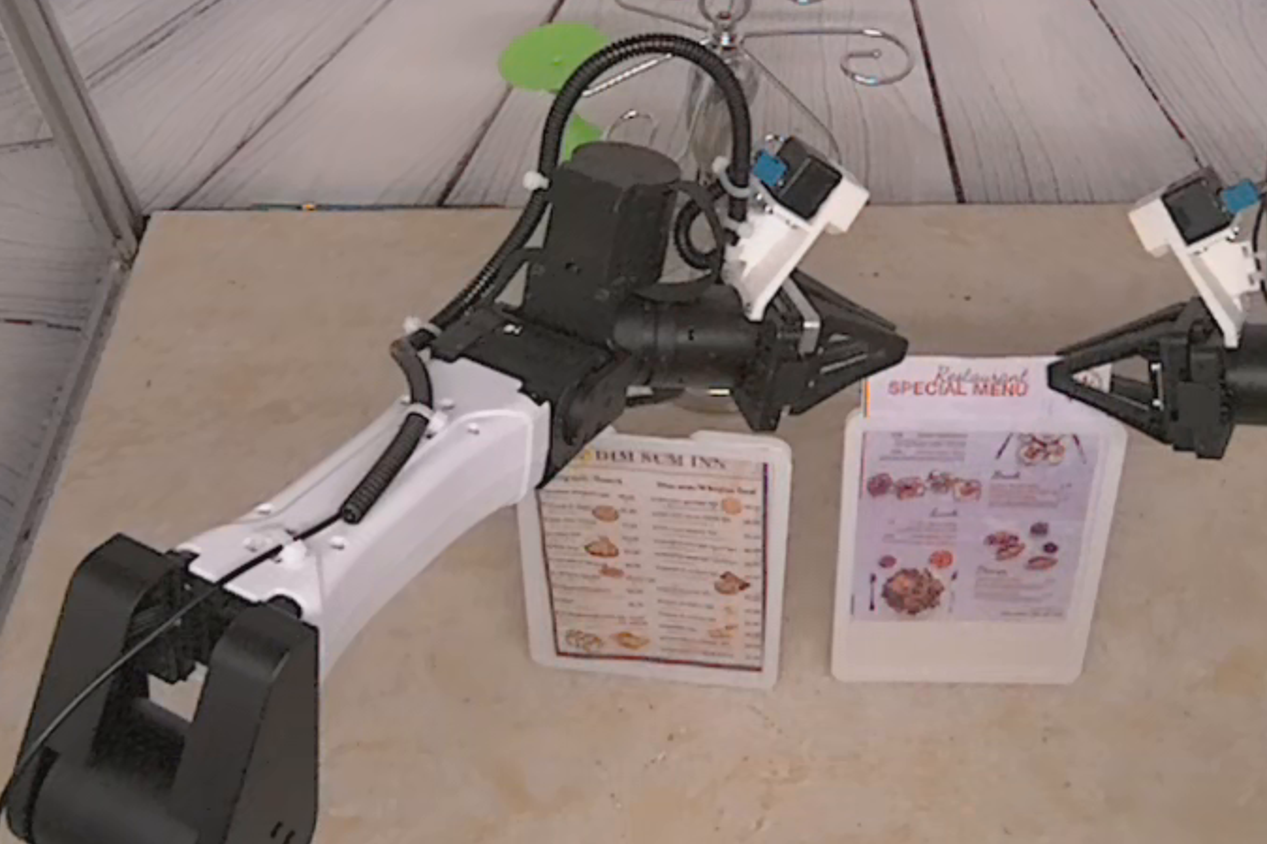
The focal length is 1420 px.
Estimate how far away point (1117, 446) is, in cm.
84.2
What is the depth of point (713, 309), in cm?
75.2
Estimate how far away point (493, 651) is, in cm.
97.1
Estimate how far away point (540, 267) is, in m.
0.70
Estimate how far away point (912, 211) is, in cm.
125.6
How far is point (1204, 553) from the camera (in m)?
1.01
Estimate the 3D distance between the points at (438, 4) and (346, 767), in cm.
56.9
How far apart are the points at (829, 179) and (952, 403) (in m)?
0.17
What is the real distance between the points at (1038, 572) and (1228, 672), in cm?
17.1
